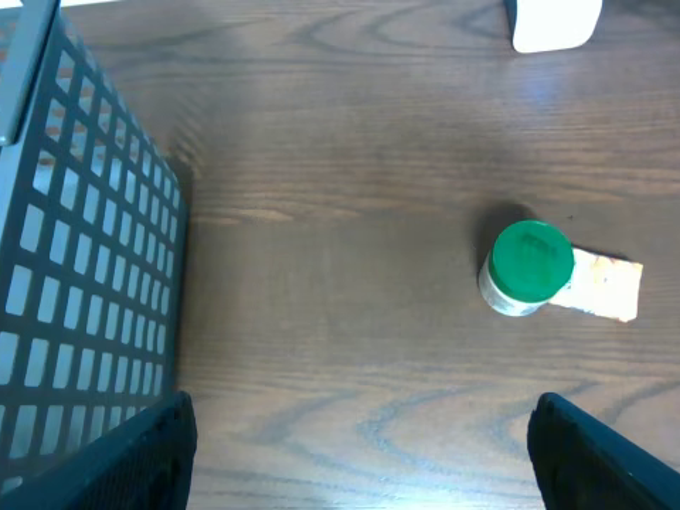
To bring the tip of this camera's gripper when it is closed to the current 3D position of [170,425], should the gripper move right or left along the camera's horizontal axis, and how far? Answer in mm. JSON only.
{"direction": "left", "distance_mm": 36}

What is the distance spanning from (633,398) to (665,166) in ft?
0.79

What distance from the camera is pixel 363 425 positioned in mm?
426

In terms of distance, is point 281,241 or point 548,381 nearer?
point 548,381

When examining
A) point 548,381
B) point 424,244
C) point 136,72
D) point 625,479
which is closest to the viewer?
point 625,479

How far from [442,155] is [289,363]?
27.3 centimetres

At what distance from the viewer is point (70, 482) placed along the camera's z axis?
0.06 m

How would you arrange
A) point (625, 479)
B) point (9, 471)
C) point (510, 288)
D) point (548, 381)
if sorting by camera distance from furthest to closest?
point (548, 381), point (510, 288), point (9, 471), point (625, 479)

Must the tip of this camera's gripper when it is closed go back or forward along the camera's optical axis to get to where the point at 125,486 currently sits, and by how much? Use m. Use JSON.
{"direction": "back", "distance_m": 0.021}

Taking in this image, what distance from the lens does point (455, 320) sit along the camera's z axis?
0.44 metres

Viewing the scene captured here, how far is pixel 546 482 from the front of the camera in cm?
8.7

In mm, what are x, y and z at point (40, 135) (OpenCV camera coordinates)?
(-166, -66, 260)

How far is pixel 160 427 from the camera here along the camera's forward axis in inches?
3.36

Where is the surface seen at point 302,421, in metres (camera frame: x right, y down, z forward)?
(-0.035, 0.157, 0.434)

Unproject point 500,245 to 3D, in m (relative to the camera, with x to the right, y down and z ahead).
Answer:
(0.132, -0.007, 0.371)

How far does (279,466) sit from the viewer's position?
42.4 cm

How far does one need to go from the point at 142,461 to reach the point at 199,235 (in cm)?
44.9

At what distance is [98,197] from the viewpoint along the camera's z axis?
32.6 cm

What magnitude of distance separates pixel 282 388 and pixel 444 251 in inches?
8.25

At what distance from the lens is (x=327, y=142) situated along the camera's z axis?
523 millimetres

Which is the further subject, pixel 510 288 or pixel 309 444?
pixel 309 444

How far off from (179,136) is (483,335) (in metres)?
0.41

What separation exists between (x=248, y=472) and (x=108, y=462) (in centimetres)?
40.0

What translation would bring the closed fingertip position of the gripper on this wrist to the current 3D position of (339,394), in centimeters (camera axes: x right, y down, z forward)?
(-0.3, 9.9, 34.2)

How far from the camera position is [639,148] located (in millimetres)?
471

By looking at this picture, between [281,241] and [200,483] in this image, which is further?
[281,241]

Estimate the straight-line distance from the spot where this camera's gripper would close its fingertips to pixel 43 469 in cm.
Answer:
24.5
